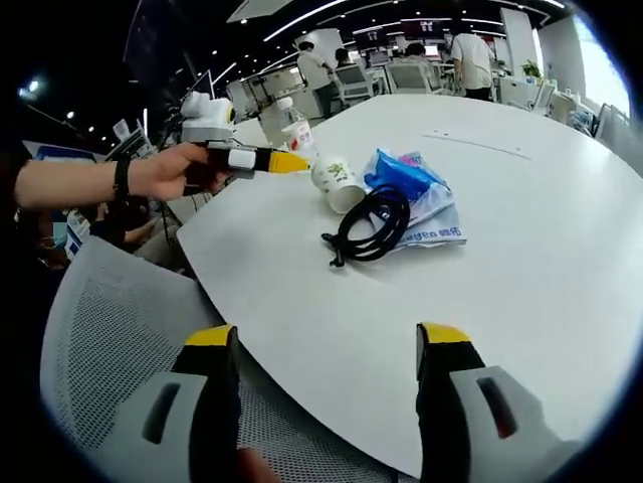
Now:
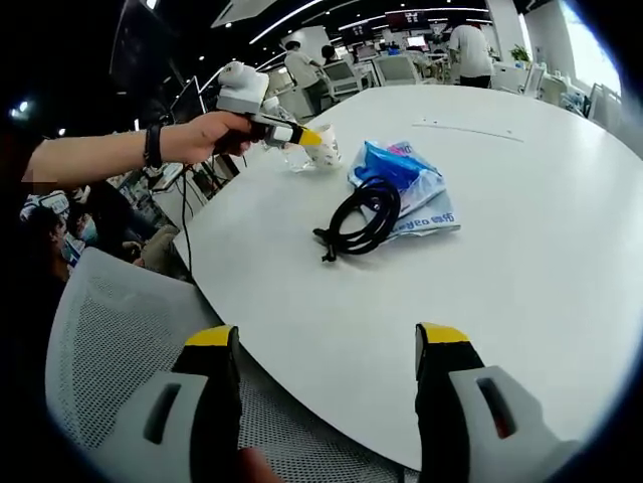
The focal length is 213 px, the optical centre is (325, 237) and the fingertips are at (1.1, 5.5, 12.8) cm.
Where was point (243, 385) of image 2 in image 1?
[241, 385]
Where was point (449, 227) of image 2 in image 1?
[456, 241]
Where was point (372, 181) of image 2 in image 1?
[382, 189]
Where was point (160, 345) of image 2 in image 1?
[159, 340]
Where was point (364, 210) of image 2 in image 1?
[372, 218]
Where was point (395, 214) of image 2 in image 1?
[404, 223]
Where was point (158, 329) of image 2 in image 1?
[158, 323]
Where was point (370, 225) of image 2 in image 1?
[379, 233]
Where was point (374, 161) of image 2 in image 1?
[385, 169]
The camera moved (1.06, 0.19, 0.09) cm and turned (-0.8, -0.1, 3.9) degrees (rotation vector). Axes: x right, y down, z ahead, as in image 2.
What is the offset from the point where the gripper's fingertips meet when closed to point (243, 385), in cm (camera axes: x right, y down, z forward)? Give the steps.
In image 1: (241, 385)
Lens distortion: too large to triangulate
Estimated depth: about 17.2 cm
Right of the camera: about -8.6 cm
Down from the camera: about 15.7 cm
Offset = (right, down, depth) - fingertips = (-8.6, 15.7, 17.2) - (1.1, 5.5, 12.8) = (-9.7, 10.2, 4.4) cm
Between the fingers? no
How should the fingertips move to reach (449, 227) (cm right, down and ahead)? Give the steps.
In image 1: (456, 241)
Lens distortion: too large to triangulate
Estimated depth: about 20.9 cm
Right of the camera: about 13.9 cm
Down from the camera: about -1.1 cm
Offset = (right, down, depth) - fingertips = (13.9, -1.1, 20.9) - (1.1, 5.5, 12.8) = (12.8, -6.6, 8.1) cm
Between the fingers? no
